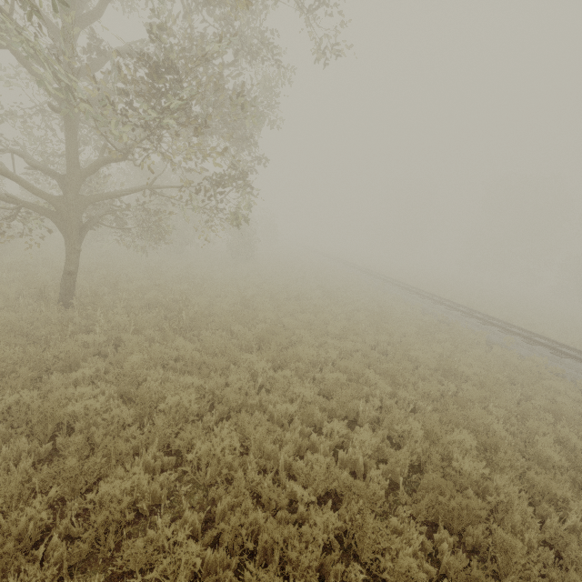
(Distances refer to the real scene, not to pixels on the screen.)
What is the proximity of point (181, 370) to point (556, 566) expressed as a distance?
24.1ft

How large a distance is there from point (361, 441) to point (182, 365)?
14.4 feet

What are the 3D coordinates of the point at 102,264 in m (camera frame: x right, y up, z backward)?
(-8.79, 1.25, -13.55)

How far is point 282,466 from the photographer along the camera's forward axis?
4773 millimetres

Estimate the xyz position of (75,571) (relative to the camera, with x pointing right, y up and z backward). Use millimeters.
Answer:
(-2185, -2851, -2957)

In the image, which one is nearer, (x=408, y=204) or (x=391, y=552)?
(x=391, y=552)

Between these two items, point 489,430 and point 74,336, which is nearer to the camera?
point 489,430

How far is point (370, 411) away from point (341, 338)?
4.80 meters

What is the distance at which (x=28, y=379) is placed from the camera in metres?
5.23

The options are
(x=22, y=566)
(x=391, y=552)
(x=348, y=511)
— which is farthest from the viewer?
(x=348, y=511)

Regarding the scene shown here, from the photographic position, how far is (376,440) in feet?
18.1

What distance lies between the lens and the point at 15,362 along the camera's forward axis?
5.89 meters

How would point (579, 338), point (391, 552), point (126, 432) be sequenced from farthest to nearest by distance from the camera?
point (579, 338) > point (126, 432) > point (391, 552)

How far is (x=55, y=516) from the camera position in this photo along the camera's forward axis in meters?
3.64

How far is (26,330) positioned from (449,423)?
34.7ft

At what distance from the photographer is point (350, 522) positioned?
3.87m

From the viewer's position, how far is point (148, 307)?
11.0 m

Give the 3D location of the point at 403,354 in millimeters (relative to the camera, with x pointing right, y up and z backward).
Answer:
(3995, -2248, -10352)

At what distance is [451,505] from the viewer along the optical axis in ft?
13.6

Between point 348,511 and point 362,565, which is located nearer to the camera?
point 362,565

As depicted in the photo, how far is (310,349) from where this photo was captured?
8.44 metres
